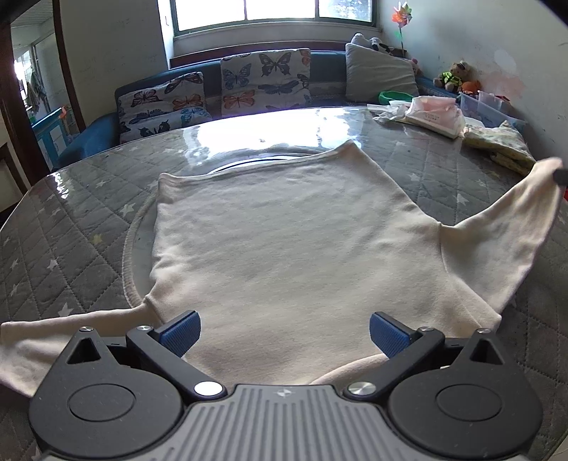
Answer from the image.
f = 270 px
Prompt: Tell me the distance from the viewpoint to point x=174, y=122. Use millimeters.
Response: about 1363 mm

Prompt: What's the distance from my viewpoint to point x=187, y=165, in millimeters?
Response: about 371 mm

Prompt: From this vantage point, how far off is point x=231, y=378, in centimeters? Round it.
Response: about 15 cm

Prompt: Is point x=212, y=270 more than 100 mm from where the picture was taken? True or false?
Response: true

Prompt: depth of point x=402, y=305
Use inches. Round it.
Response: about 7 in

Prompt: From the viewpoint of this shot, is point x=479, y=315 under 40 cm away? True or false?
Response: true

